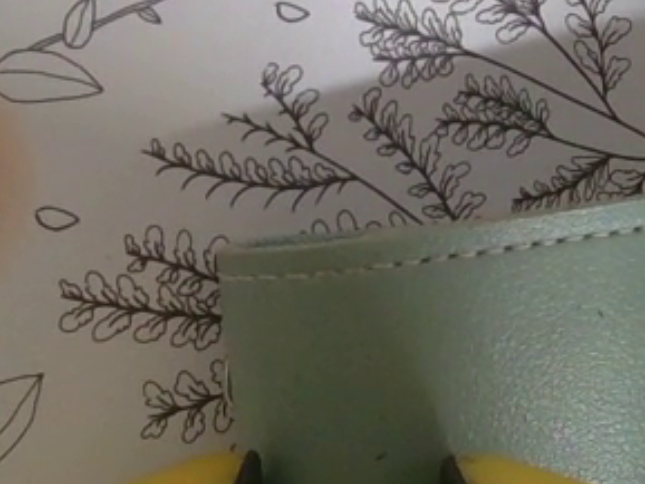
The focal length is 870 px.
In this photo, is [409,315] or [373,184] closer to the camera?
[409,315]

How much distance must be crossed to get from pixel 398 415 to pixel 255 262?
22 millimetres

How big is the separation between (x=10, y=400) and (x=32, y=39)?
42 millimetres

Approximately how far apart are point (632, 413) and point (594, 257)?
0.019 metres

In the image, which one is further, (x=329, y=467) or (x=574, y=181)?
(x=574, y=181)

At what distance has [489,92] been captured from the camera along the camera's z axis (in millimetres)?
118

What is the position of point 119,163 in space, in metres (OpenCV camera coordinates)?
(-0.024, -0.009, 0.103)

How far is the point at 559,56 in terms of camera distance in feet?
0.396

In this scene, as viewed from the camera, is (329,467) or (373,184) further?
(373,184)

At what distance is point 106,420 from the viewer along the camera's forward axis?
4.18 inches

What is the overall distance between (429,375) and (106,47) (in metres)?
0.052

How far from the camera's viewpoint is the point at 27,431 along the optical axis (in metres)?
0.103

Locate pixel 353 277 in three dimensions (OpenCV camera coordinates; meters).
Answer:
(0.003, 0.004, 0.090)

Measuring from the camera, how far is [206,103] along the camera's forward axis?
4.14 inches

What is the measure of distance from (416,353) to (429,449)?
0.011m

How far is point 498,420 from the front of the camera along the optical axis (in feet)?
0.310

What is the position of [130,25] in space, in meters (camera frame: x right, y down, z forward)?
(-0.023, -0.025, 0.101)

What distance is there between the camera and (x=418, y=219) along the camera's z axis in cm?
11.6

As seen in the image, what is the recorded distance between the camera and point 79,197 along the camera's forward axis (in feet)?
0.334

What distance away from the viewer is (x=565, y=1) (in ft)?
0.393
